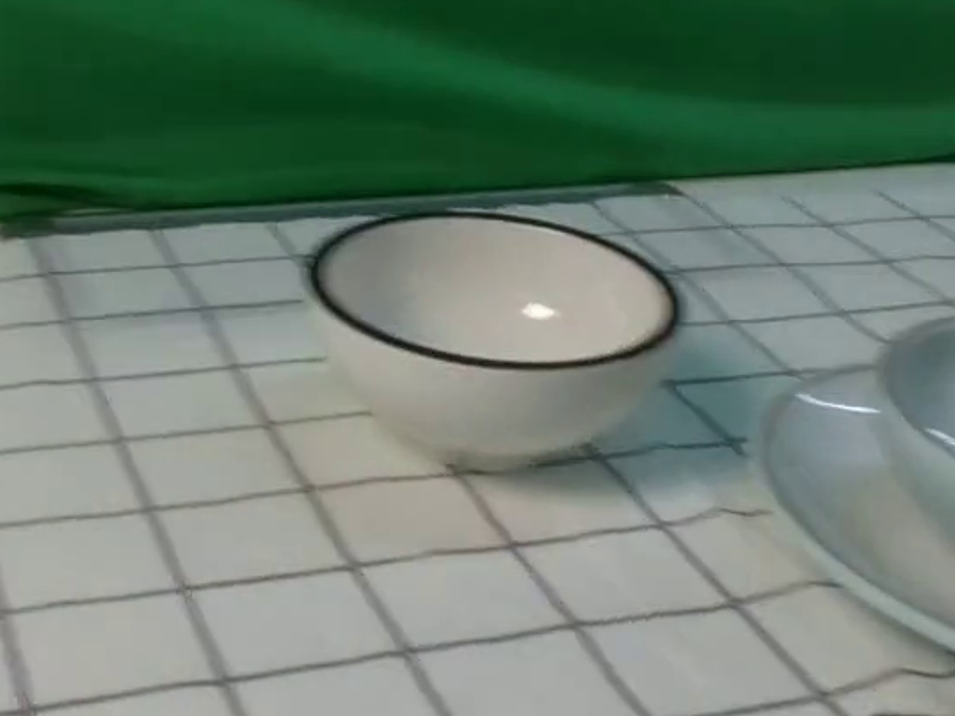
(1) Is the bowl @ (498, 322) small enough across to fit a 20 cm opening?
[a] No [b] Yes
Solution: b
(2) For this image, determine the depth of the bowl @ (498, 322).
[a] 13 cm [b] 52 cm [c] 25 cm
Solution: b
